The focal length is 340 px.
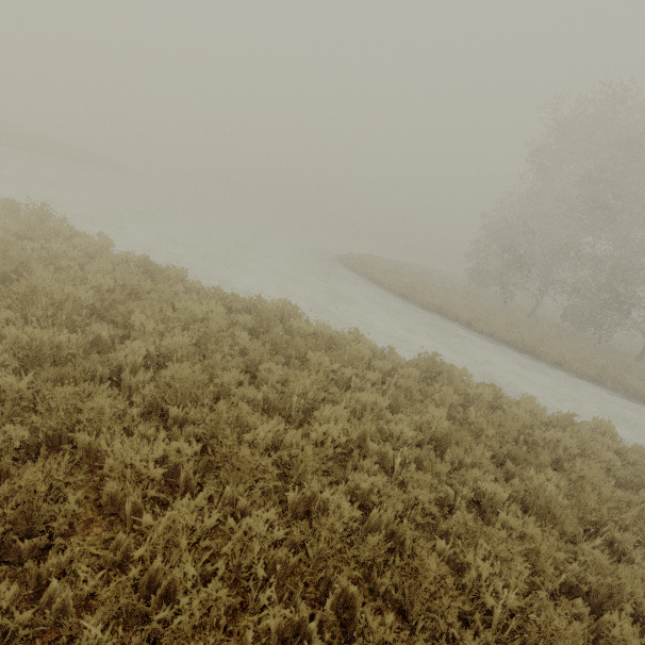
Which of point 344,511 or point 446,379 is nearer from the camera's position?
point 344,511

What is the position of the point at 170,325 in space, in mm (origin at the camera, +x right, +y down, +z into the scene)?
(-2810, 52, 6349)

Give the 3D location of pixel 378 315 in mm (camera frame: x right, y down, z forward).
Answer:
(2423, -293, 14684)

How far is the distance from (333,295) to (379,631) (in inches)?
531

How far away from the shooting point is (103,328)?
18.3 ft

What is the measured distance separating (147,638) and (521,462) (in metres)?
5.87

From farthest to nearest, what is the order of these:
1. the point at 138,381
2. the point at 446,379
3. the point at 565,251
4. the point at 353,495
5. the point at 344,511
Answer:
1. the point at 565,251
2. the point at 446,379
3. the point at 138,381
4. the point at 353,495
5. the point at 344,511

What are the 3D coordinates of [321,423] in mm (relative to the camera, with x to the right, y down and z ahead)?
(-4, 1382, 4655)

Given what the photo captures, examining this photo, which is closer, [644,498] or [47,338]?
[47,338]

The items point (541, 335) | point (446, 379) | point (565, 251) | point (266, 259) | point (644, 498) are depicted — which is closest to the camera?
point (644, 498)

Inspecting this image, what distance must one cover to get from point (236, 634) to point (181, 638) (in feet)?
1.35

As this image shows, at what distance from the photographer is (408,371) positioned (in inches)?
304

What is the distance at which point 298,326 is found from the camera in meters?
8.06

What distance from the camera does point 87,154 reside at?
3458 centimetres

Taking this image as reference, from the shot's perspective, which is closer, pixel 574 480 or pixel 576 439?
pixel 574 480

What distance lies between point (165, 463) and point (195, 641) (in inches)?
65.3

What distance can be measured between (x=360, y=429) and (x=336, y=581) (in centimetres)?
238

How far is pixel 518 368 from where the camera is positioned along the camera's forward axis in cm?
1364

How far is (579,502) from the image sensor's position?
5.22 metres

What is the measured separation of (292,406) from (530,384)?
10455 mm

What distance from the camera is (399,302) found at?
18177 millimetres

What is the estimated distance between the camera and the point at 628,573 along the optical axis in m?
4.09
